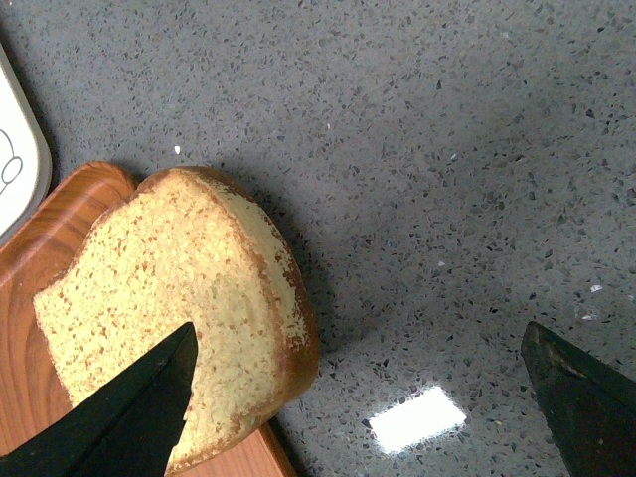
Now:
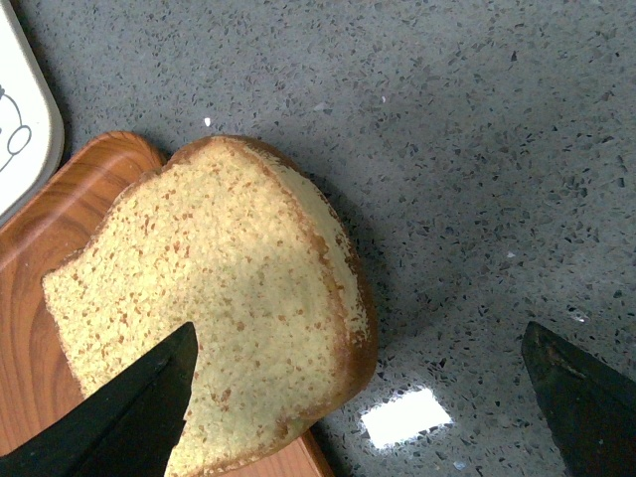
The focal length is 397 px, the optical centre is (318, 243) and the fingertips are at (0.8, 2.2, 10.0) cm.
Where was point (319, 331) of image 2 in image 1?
[262, 338]
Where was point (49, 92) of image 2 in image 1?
[37, 127]
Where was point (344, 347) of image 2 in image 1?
[281, 351]
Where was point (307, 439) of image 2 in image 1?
[267, 435]
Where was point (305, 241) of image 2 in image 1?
[247, 260]
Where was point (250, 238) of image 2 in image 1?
[204, 258]
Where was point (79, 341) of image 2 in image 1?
[66, 353]
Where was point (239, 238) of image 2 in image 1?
[195, 257]
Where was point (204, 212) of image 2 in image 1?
[166, 235]
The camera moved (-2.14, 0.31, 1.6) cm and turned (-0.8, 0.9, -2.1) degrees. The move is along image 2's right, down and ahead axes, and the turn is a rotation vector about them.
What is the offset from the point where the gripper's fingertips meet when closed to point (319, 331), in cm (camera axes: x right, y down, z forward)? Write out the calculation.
In image 1: (262, 338)
Lens distortion: small
Without the rotation = (262, 338) rotated by (0.8, -0.9, 2.1) degrees = (252, 330)
Disparity in x = 252 − 319 = -67 px
Pixels from centre = 252 − 318 = -66 px
Depth = (focal length × move right − pixels from centre × move ahead) ÷ disparity = (397 × (-2.14) − (-66) × 1.6) ÷ (-67) = (-849.58 − (-105.6)) ÷ (-67) = -743.98 ÷ (-67) = 11.1 cm
Right of the camera = (x − centre x) × depth ÷ focal length = (319 − 318) × 11.1 ÷ 397 = 0.0 cm
Down from the camera = (y − centre y) × depth ÷ focal length = (331 − 243) × 11.1 ÷ 397 = 2.5 cm
From the fingertips = (right, down, depth) − fingertips = (0.0, 2.5, 11.1) − (0.8, 2.2, 10.0) = (-0.8, 0.3, 1.1) cm
Would closing now pinch that exact spot? maybe
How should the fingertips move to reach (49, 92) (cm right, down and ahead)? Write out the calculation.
In image 1: (37, 127)
Lens distortion: small
Without the rotation = (37, 127) rotated by (0.8, -0.9, 2.1) degrees = (31, 109)
Disparity in x = 31 − 49 = -18 px
Pixels from centre = 31 − 318 = -287 px
Depth = (focal length × move right − pixels from centre × move ahead) ÷ disparity = (397 × (-2.14) − (-287) × 1.6) ÷ (-18) = (-849.58 − (-459.2)) ÷ (-18) = -390.38 ÷ (-18) = 21.7 cm
Right of the camera ≈ -14.9 cm
Down from the camera ≈ -8.3 cm
From the fingertips = (right, down, depth) − fingertips = (-14.9, -8.3, 21.7) − (0.8, 2.2, 10.0) = (-15.7, -10.5, 11.7) cm
Would closing now pinch that exact spot? no
